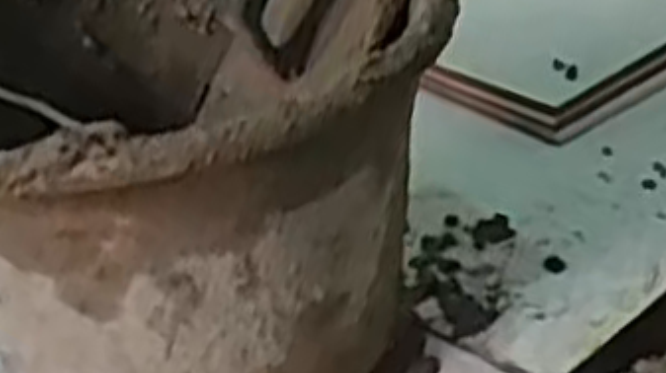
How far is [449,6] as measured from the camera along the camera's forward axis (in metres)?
0.64

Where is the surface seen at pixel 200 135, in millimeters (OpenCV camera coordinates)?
(-52, -20, 545)

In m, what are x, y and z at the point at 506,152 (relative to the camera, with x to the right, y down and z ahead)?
(0.116, -0.022, 0.897)

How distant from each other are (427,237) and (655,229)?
0.14m

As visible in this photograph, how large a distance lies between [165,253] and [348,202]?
88 millimetres

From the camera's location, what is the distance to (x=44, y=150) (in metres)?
0.54

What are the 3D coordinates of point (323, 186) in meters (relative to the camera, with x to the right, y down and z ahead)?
(-0.004, 0.000, 0.600)

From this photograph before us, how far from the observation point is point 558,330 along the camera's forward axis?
724 mm

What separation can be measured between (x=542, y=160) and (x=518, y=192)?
0.148 ft

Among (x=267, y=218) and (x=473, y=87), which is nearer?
(x=267, y=218)

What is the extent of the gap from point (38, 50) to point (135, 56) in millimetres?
52

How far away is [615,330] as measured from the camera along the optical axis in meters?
0.72

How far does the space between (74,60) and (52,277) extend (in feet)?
0.67

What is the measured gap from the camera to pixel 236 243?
59.5cm

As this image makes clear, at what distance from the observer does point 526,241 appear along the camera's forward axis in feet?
2.66

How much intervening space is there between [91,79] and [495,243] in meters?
0.25

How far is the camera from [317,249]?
62.2 centimetres

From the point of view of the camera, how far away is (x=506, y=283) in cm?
78.0

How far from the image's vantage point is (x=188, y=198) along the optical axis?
571 mm

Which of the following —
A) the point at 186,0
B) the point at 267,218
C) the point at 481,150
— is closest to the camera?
the point at 267,218

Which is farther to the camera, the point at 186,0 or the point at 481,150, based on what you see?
the point at 481,150

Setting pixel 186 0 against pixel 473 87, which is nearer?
pixel 186 0

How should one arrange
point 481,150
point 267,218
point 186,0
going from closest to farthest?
point 267,218, point 186,0, point 481,150
